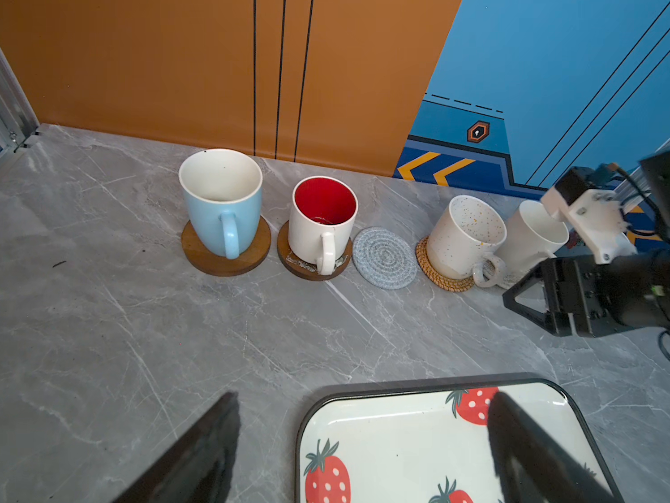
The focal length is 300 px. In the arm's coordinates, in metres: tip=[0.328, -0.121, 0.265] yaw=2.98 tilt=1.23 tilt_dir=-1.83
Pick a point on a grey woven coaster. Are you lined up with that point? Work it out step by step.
Grey woven coaster: pixel (383, 256)
Spot straight below the gripper: (282, 494)
Error right in the image: about 0.103 m
Error up in the image: about 0.271 m
Image right, in the arm's axes = (cos(yaw), sin(yaw)) = (cos(2.98), sin(2.98)) = (-0.987, 0.161)
Image up, in the arm's axes = (-sin(yaw), cos(yaw)) = (-0.161, -0.987)
Move = error right * image right + error up * image up = 0.103 * (-0.987, 0.161) + 0.271 * (-0.161, -0.987) = (-0.145, -0.251) m
New position = tip + move = (0.328, -0.121) + (-0.145, -0.251) = (0.183, -0.372) m
Distance to move = sqrt((-0.145)^2 + (-0.251)^2) = 0.290 m
Lined up (within 0.02 m)? 0.290 >= 0.02, so no
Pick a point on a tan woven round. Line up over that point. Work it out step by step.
Tan woven round: pixel (457, 285)
Spot straight below the gripper: (282, 494)
Error right in the image: about 0.225 m
Error up in the image: about 0.242 m
Image right, in the arm's axes = (cos(yaw), sin(yaw)) = (cos(2.98), sin(2.98)) = (-0.987, 0.161)
Image up, in the arm's axes = (-sin(yaw), cos(yaw)) = (-0.161, -0.987)
Move = error right * image right + error up * image up = 0.225 * (-0.987, 0.161) + 0.242 * (-0.161, -0.987) = (-0.261, -0.203) m
New position = tip + move = (0.328, -0.121) + (-0.261, -0.203) = (0.067, -0.324) m
Distance to move = sqrt((-0.261)^2 + (-0.203)^2) = 0.331 m
Lined up before the move (within 0.02 m)? 0.331 >= 0.02, so no
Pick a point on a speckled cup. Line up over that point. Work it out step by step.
Speckled cup: pixel (466, 240)
Spot straight below the gripper: (282, 494)
Error right in the image: about 0.189 m
Error up in the image: about 0.244 m
Image right, in the arm's axes = (cos(yaw), sin(yaw)) = (cos(2.98), sin(2.98)) = (-0.987, 0.161)
Image up, in the arm's axes = (-sin(yaw), cos(yaw)) = (-0.161, -0.987)
Move = error right * image right + error up * image up = 0.189 * (-0.987, 0.161) + 0.244 * (-0.161, -0.987) = (-0.226, -0.210) m
New position = tip + move = (0.328, -0.121) + (-0.226, -0.210) = (0.102, -0.331) m
Distance to move = sqrt((-0.226)^2 + (-0.210)^2) = 0.309 m
Lined up before the move (within 0.02 m)? 0.309 >= 0.02, so no
